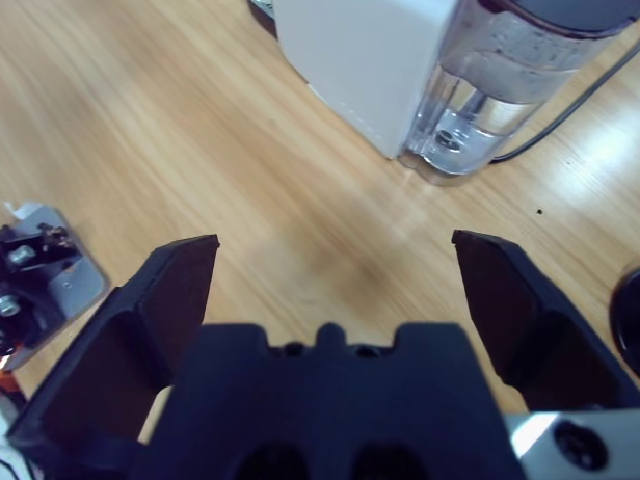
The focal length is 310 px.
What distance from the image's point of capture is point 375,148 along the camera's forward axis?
31.0 centimetres

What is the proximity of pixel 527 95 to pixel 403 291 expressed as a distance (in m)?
0.165

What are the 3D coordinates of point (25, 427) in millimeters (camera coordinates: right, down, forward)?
(-49, 31, 49)

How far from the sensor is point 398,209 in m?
0.291

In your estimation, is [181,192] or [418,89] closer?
[418,89]

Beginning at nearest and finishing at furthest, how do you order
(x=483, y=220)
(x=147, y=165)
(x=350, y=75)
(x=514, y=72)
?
(x=514, y=72), (x=350, y=75), (x=483, y=220), (x=147, y=165)

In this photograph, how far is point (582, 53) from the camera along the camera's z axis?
144mm

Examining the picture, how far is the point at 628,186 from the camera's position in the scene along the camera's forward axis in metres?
0.291

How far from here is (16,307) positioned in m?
0.241

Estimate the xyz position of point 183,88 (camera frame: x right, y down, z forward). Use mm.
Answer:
(-144, -160, 336)

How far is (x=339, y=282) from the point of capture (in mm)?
272

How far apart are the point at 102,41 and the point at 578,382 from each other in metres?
0.496

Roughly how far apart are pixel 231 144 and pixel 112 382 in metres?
0.280

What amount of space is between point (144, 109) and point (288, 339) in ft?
0.909

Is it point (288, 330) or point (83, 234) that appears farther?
point (83, 234)

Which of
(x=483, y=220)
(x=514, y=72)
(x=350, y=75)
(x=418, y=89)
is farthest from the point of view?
(x=483, y=220)

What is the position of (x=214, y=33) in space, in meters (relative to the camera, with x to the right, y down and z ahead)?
(-0.118, -0.232, 0.357)

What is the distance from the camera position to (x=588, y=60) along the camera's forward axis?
0.498 feet

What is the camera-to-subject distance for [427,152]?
0.876 ft

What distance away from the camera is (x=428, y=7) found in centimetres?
16.8

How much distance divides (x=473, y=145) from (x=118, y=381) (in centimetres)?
25.5

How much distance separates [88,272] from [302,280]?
188mm
